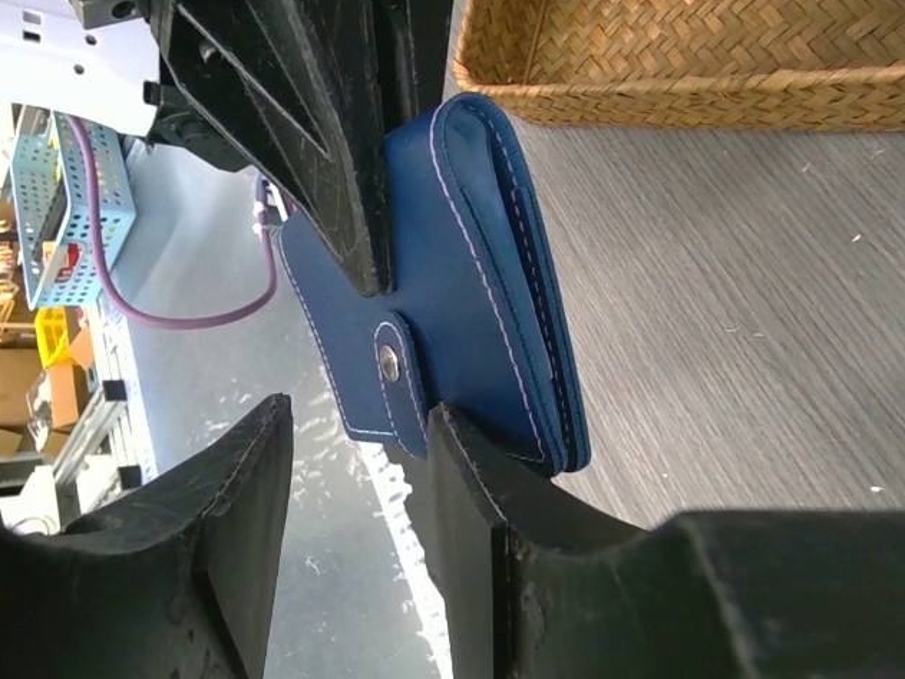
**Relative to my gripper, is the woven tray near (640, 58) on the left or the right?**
right

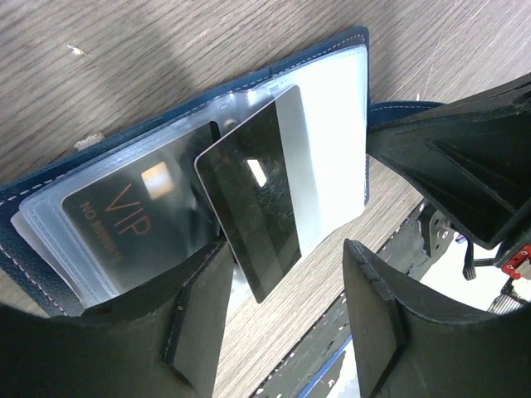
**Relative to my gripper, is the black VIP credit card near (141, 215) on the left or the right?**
left

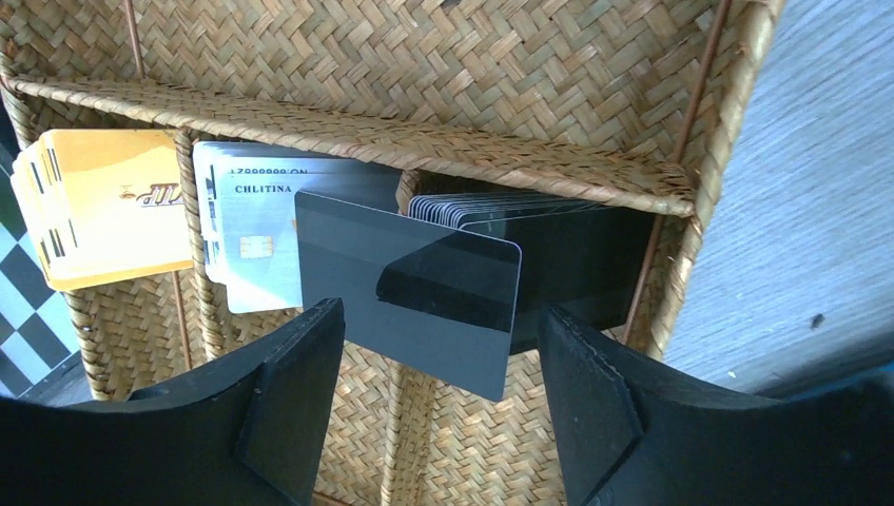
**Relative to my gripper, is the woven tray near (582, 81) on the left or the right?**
right

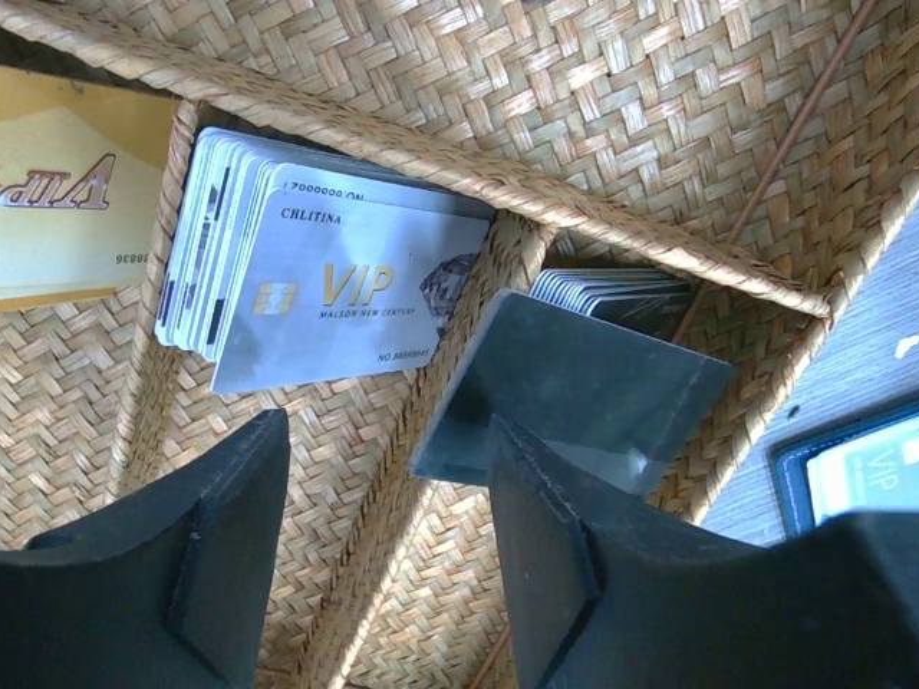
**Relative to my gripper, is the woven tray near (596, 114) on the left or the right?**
right

